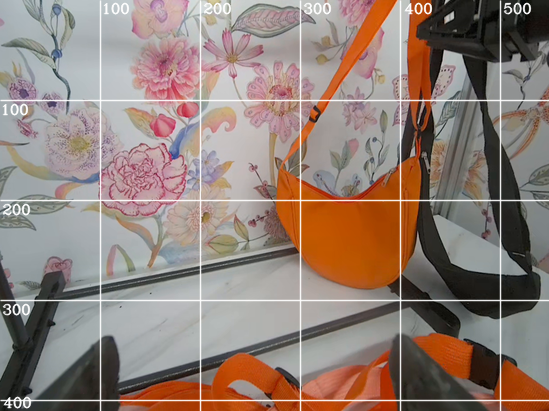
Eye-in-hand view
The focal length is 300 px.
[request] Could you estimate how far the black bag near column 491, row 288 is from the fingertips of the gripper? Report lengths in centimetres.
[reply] approximately 43 cm
